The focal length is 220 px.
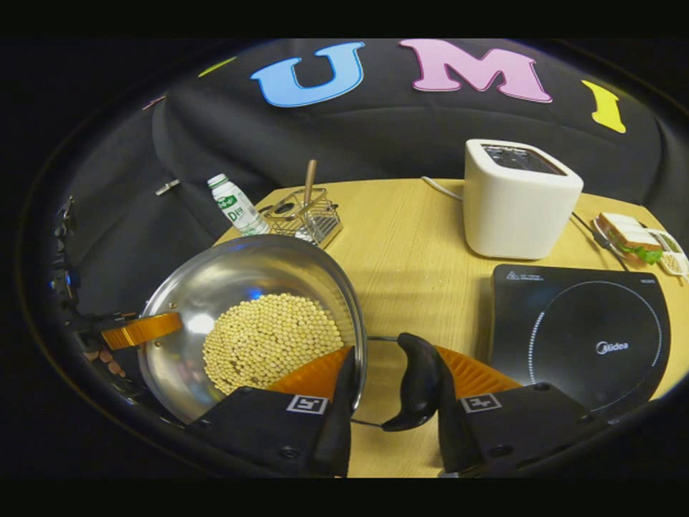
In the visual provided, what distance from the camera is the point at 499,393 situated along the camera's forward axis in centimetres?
5.1

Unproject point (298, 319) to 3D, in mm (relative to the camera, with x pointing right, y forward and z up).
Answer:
(-48, 202, -66)

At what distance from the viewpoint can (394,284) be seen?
283 mm

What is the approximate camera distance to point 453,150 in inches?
17.58

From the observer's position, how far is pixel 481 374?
7.6 centimetres

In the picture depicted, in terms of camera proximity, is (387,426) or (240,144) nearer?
(387,426)

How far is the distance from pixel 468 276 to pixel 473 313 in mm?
62

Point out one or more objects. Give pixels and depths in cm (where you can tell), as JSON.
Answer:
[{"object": "white toaster", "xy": [519, 197], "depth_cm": 15.3}, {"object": "sandwich", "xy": [630, 233]}, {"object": "induction cooktop", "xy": [579, 337]}]

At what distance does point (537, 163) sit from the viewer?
0.17 m

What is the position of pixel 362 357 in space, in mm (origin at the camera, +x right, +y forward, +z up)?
(9, 117, -66)

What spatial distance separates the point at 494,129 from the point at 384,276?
19.74 inches

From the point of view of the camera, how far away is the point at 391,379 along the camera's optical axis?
0.19 meters

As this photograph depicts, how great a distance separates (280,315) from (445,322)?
18.2cm

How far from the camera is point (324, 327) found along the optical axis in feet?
0.62

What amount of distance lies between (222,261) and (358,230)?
9.82 inches

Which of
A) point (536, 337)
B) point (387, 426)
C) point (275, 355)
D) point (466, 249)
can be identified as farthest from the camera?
point (466, 249)

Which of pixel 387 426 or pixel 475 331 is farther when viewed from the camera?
pixel 475 331

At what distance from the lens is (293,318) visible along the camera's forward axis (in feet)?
0.67
